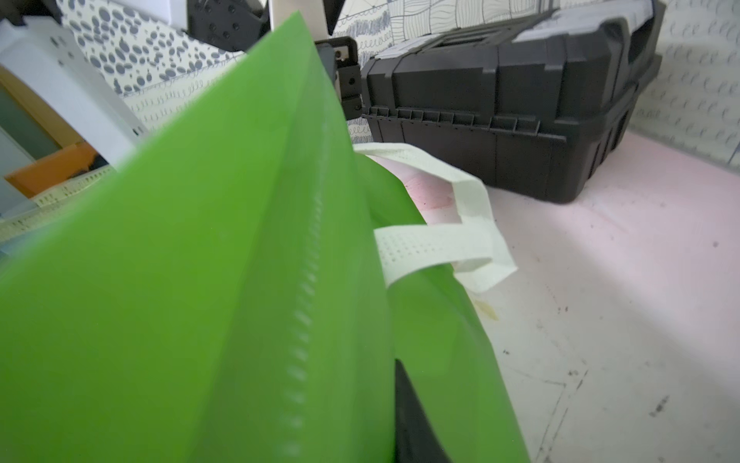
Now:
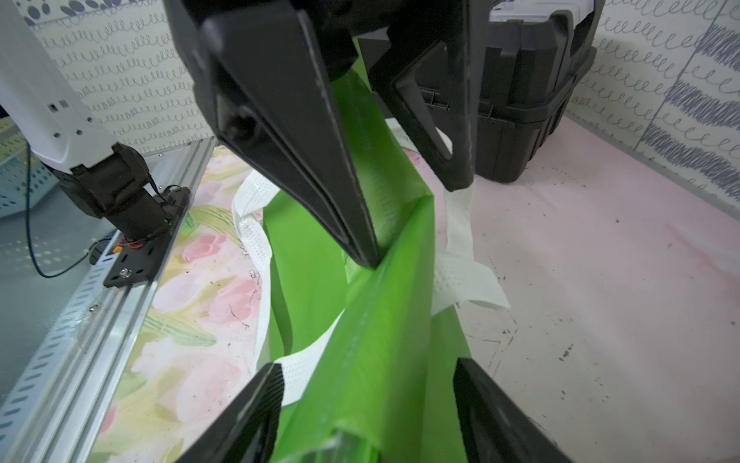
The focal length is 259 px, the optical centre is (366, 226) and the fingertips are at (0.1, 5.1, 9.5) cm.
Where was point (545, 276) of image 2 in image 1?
[622, 309]
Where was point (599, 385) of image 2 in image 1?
[713, 454]
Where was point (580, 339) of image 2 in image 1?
[678, 389]
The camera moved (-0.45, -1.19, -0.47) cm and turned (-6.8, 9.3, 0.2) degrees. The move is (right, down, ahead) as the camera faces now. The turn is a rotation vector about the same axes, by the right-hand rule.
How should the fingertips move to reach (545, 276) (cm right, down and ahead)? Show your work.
In image 1: (622, 309)
Lens distortion: small
Without the rotation = (622, 309) rotated by (6.8, -9.3, -0.2) degrees = (545, 267)
Disparity in y = 267 − 276 = -9 px, too small to triangulate
Depth ≈ 28.2 cm
Right of the camera ≈ 19.6 cm
Down from the camera ≈ 5.1 cm
From the fingertips = (right, down, depth) − fingertips = (19.6, 5.1, 28.2) − (0.1, 5.1, 9.5) = (19.5, 0.0, 18.7) cm
If I closed now, would that point be between the fingertips? no
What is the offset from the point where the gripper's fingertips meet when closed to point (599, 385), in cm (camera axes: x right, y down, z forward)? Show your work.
In image 1: (713, 454)
Lens distortion: small, but non-square pixels can throw off triangulation
Depth ≈ 21.4 cm
Right of the camera ≈ 19.3 cm
Down from the camera ≈ 12.3 cm
From the fingertips = (right, down, depth) − fingertips = (19.3, 12.3, 21.4) − (0.1, 5.1, 9.5) = (19.2, 7.2, 11.9) cm
If I closed now, would that point be between the fingertips? no
